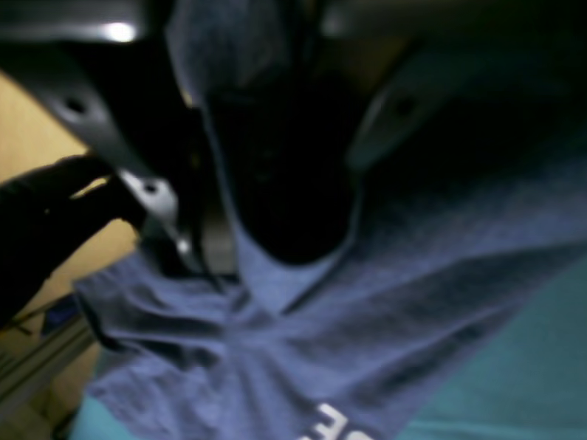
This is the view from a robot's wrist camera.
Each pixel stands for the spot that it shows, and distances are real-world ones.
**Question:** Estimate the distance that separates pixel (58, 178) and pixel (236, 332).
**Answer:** around 106.3cm

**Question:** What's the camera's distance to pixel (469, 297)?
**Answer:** around 20.6cm

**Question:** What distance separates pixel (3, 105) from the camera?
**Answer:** around 141.5cm

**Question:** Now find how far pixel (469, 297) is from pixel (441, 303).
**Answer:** around 1.3cm

